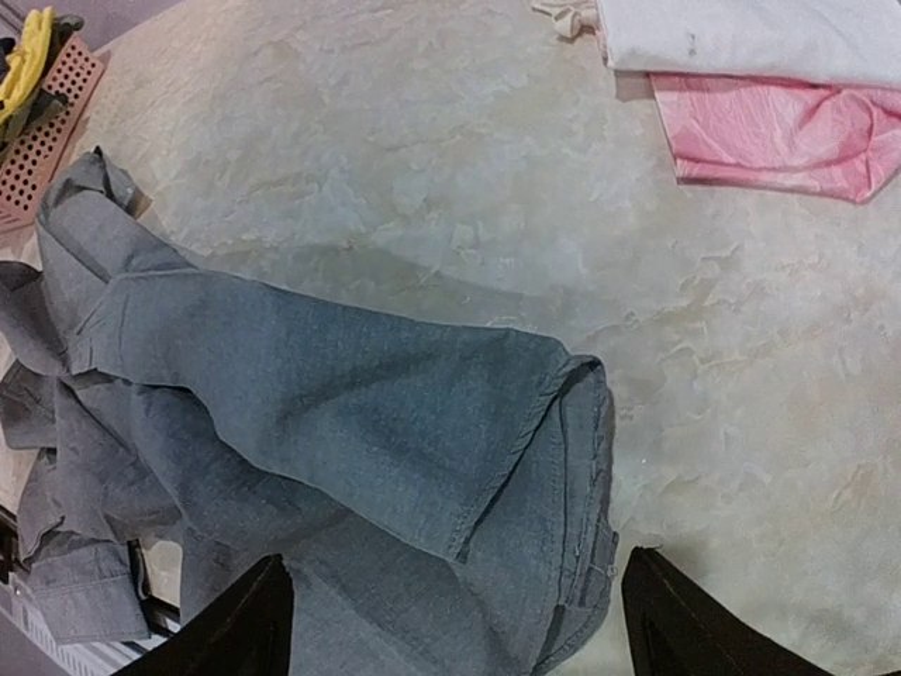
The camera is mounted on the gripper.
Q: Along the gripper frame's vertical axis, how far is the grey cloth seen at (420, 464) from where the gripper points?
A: 1.6 in down.
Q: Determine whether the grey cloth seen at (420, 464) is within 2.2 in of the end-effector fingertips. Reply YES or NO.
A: NO.
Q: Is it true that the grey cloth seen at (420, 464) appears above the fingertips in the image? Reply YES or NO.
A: YES.
